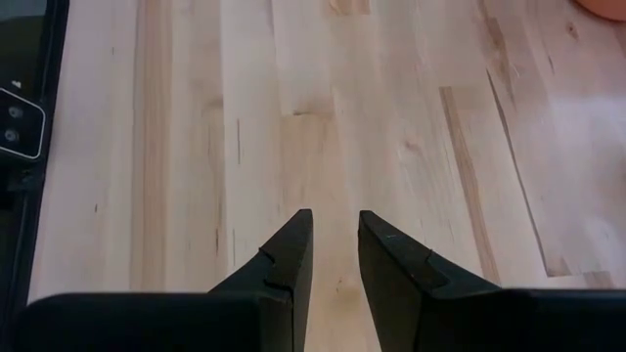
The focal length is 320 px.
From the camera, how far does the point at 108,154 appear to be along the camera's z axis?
246 mm

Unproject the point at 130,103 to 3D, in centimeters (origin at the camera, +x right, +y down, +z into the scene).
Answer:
(-14.8, -5.8, 25.8)

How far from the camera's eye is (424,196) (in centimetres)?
23.5

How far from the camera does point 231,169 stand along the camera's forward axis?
24.2 cm

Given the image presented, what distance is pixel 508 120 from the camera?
0.251 meters

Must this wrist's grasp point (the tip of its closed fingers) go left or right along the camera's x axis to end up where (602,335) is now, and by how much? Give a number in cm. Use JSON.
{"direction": "right", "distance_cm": 2.3}

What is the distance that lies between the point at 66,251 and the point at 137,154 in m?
0.084

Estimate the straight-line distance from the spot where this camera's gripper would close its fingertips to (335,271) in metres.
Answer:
0.122

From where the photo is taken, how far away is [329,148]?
246mm

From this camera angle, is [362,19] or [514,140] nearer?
[514,140]

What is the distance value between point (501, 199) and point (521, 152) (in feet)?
0.143

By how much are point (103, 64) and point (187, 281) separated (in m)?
0.198

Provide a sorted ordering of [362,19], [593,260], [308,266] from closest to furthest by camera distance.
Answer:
[308,266] → [593,260] → [362,19]

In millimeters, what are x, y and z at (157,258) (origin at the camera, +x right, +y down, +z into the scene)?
(-109, 60, 224)

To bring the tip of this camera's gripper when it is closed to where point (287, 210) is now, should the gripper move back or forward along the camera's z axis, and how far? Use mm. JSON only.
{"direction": "forward", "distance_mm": 124}

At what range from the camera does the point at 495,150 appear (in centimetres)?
24.4

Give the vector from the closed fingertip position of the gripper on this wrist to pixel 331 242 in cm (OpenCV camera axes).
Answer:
(0.4, 3.0, 11.7)

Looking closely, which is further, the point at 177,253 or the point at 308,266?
the point at 177,253

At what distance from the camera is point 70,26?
0.918 ft

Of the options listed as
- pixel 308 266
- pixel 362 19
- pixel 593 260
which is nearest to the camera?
pixel 308 266

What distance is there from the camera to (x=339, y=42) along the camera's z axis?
0.273 metres

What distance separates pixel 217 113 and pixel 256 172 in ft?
0.196

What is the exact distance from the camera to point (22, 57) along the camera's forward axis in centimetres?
27.0

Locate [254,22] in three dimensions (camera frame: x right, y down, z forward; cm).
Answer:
(-5.0, -13.5, 28.0)

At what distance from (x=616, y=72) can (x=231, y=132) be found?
0.321 meters

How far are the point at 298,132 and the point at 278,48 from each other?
0.080 meters

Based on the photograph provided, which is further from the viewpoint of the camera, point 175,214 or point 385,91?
point 385,91
